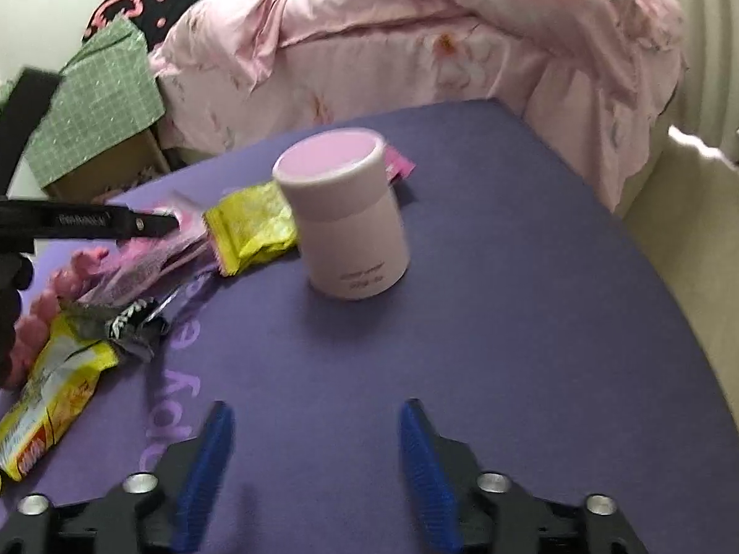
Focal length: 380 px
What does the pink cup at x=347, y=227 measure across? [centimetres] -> 4.6 centimetres
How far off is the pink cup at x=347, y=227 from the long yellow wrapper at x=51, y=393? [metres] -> 0.181 metres
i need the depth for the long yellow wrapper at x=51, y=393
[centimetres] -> 17.5 centimetres
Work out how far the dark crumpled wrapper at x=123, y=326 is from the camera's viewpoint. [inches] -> 7.3 inches
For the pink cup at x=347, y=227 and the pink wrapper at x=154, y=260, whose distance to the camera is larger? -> the pink wrapper
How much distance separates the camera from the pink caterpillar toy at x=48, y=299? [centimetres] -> 24.2 centimetres
